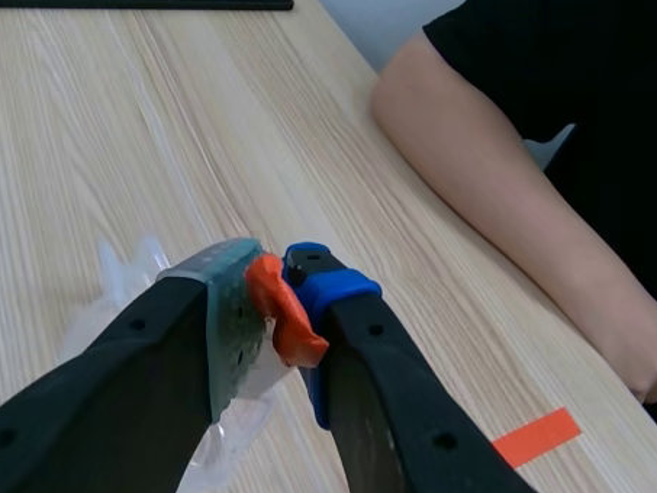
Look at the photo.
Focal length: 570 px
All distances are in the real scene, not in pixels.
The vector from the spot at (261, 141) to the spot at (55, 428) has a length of 433 mm.
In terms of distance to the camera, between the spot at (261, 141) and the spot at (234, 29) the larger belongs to the spot at (234, 29).
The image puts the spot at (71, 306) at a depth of 341 mm.
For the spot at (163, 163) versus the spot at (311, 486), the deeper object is the spot at (163, 163).
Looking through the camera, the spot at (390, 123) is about 515 mm away.
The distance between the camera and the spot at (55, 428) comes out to 64 mm.
